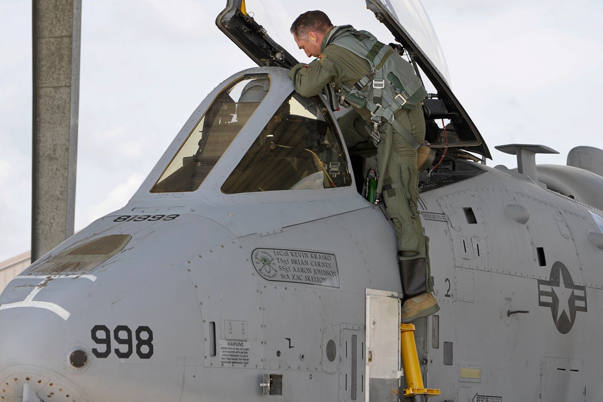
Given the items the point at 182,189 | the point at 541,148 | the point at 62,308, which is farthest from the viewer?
the point at 541,148

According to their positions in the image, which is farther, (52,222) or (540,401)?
(52,222)

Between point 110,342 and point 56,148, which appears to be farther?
point 56,148

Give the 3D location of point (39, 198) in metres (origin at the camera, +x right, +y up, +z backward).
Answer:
(-4.91, 0.04, -34.80)

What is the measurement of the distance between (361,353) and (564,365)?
3202mm

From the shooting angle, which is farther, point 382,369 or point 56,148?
point 56,148

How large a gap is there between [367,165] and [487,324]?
135 cm

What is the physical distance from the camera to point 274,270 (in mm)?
10102

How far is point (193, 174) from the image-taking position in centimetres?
1092

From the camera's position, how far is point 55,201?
3455cm

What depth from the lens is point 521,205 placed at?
13935mm

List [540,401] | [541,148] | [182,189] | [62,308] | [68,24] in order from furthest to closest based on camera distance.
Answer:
[68,24], [541,148], [540,401], [182,189], [62,308]

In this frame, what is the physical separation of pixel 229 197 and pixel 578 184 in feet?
28.9

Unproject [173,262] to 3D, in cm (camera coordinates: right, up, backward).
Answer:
(-64, -31, -937)

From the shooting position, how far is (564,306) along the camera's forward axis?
45.0 ft

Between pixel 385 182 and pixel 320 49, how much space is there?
1.07 m

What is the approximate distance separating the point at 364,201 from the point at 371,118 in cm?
56

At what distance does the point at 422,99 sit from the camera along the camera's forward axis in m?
12.2

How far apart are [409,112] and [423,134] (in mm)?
212

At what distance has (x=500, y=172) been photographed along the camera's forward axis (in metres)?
14.5

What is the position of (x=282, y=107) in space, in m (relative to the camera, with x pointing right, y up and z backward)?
(-0.12, 0.58, -11.48)

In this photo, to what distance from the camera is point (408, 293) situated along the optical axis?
11.4m

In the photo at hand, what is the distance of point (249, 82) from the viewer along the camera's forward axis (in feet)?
39.4
